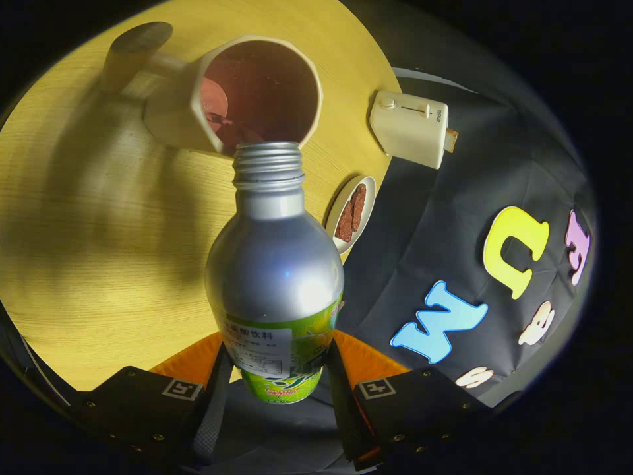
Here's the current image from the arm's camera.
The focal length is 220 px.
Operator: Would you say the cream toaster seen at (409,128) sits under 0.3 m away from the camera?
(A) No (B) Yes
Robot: A
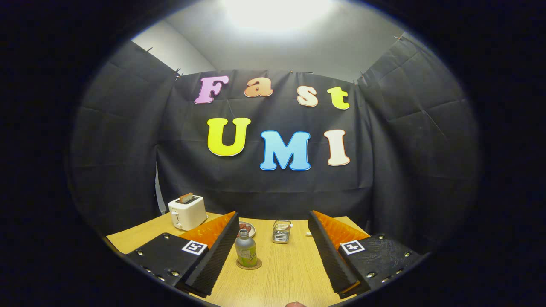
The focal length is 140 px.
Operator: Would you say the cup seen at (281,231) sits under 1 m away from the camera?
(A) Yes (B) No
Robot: A
